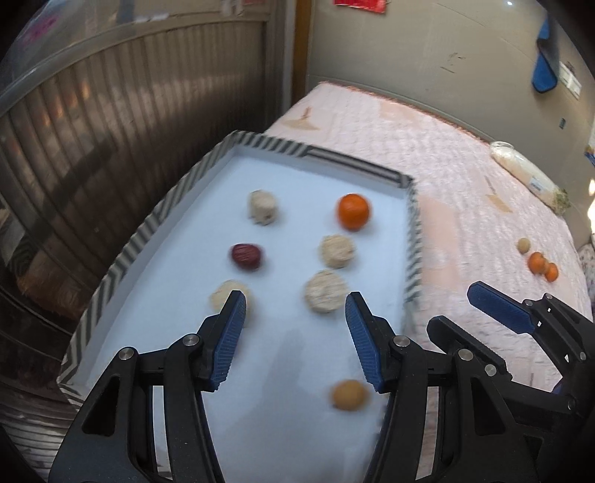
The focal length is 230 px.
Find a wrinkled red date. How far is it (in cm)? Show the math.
Pixel: (246, 255)
Edges: (231, 256), (261, 256)
Span in pixels = 261 − 231 = 30 px
True span ≈ 2.4 cm
Distance from the camera = focal length × true span / span in pixels = 230 × 2.4 / 30 = 18.4 cm
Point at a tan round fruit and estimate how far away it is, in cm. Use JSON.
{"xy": [350, 395], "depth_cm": 11.9}
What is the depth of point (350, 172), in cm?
25.0
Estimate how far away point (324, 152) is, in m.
0.243
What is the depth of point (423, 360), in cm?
6.1
